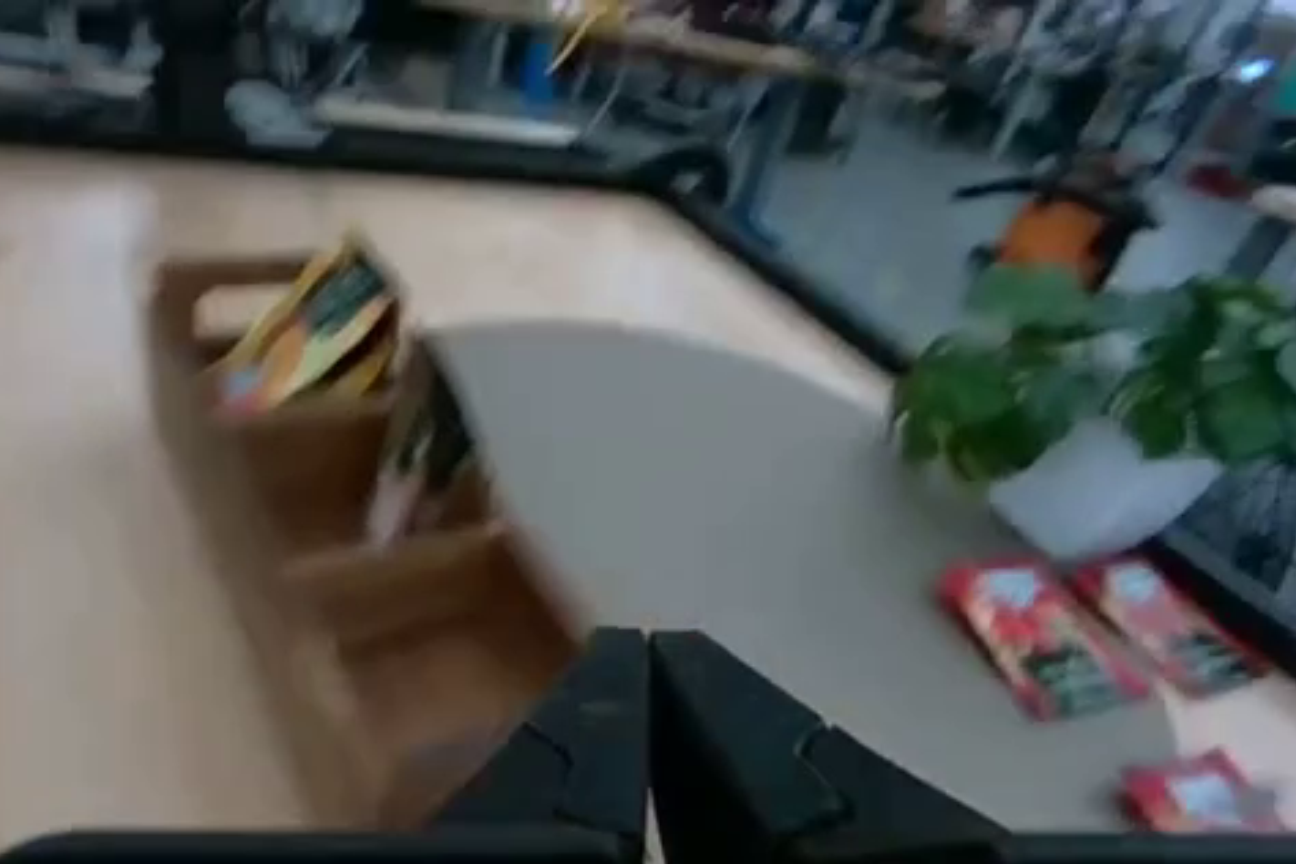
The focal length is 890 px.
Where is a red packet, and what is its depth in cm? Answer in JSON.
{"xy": [1059, 660], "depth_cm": 35.3}
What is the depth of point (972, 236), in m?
4.00
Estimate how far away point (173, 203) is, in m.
0.53
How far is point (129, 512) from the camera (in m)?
0.31
